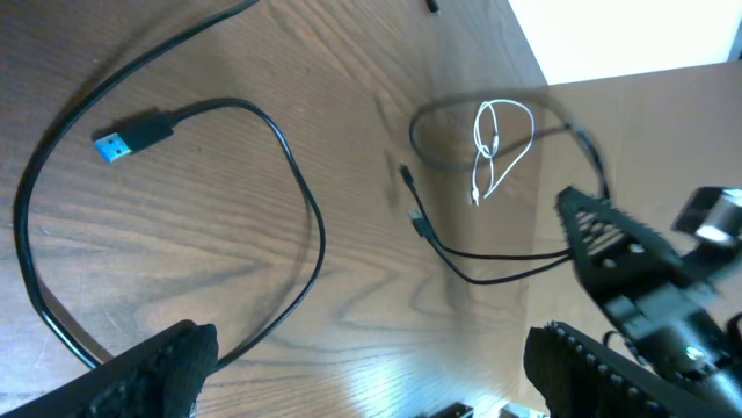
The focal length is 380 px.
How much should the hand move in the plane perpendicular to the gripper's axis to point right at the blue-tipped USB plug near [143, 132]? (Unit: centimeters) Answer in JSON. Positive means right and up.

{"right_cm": -13.0, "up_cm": 1.8}

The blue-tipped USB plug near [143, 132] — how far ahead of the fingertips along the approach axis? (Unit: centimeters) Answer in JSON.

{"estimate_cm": 13.8}

